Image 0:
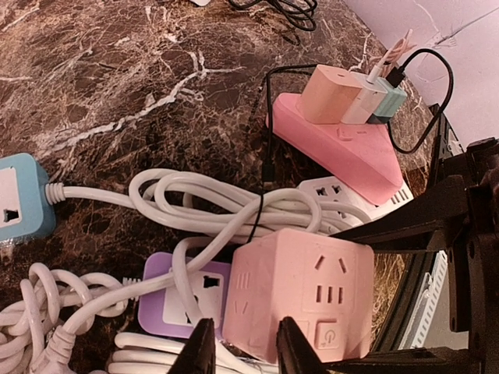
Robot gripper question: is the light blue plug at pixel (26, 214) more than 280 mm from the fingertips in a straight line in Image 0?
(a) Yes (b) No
b
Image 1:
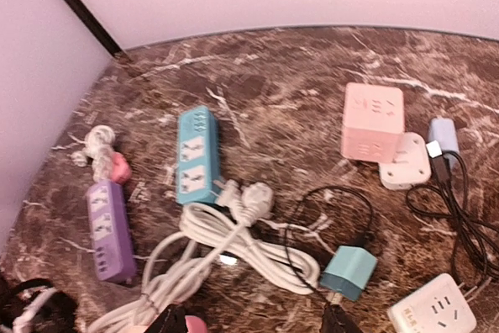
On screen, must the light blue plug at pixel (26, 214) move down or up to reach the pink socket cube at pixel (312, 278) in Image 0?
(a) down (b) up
a
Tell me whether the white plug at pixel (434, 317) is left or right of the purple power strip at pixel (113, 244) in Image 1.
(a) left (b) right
b
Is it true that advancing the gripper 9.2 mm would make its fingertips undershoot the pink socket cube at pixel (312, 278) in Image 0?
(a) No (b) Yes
b
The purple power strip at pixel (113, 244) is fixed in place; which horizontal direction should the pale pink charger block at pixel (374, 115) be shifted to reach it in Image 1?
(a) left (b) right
a
